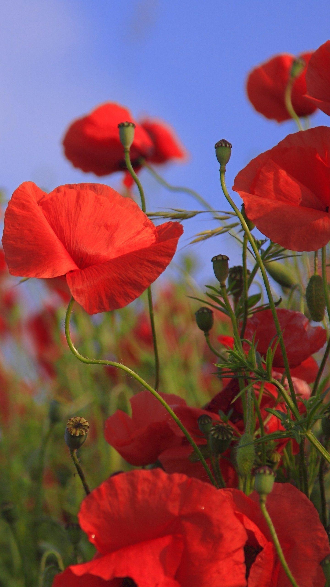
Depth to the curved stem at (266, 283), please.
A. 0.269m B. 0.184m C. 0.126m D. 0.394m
D
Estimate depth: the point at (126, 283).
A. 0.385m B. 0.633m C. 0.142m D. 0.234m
A
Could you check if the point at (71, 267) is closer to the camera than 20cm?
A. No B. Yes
A
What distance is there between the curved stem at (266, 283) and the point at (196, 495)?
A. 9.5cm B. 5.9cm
A
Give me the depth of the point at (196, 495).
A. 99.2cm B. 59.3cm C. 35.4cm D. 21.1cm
C
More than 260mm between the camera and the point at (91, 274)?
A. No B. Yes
B
